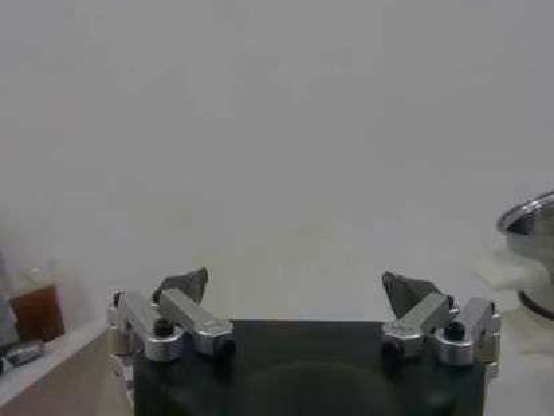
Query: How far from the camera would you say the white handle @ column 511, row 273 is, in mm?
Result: 390
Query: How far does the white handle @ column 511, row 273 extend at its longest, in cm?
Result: 6.3
